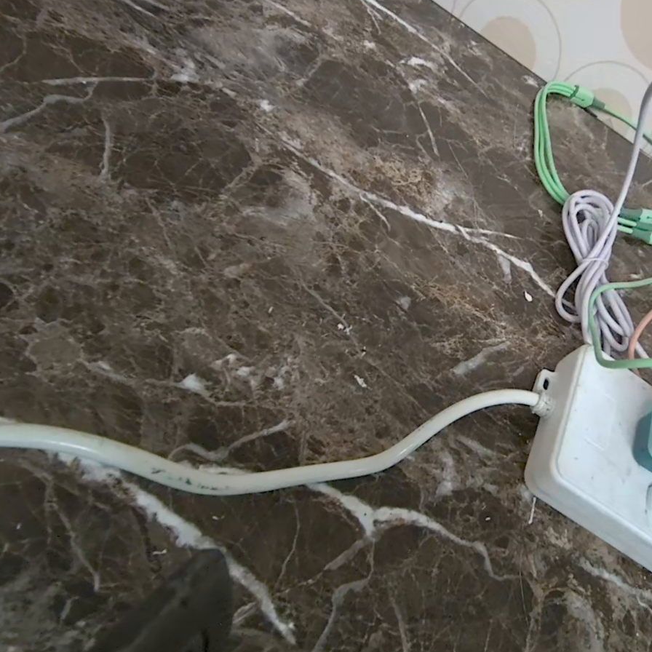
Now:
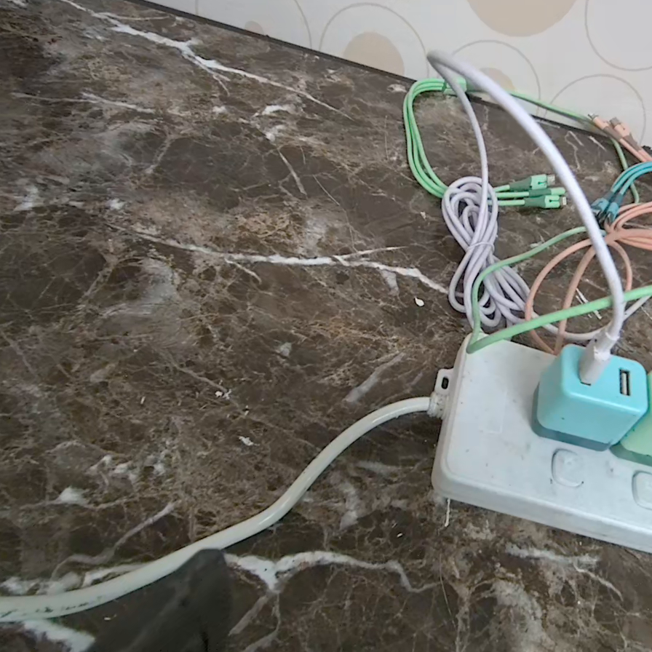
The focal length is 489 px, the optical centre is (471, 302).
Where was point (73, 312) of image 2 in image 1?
[215, 200]
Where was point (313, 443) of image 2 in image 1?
[419, 403]
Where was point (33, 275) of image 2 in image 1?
[182, 150]
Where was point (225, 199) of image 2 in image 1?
[365, 136]
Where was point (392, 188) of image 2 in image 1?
[516, 177]
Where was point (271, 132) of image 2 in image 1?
[413, 84]
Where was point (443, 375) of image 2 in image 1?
[545, 375]
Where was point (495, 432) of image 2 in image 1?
[601, 448]
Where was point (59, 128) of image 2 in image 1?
[220, 10]
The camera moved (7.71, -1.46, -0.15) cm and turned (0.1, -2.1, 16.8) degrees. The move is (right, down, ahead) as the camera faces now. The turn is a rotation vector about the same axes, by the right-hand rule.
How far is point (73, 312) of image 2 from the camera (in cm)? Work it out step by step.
In image 1: (215, 200)
Lens distortion: small
Without the rotation = (215, 200) rotated by (-0.1, 2.1, -16.8) degrees = (219, 277)
Disparity in x = 219 - 73 = 146 px
Pixels from centre = 219 - 471 = -252 px
Depth = (focal length * move right - pixels from centre * move ahead) / disparity = (489 * 7.71 - (-252) * (-0.15)) / 146 = (3770.19 - 37.8) / 146 = 3732.39 / 146 = 25.6 cm
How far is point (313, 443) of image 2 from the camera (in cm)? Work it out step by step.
In image 1: (419, 403)
Lens distortion: small, but non-square pixels can throw off triangulation
Estimated depth ~ 24.3 cm
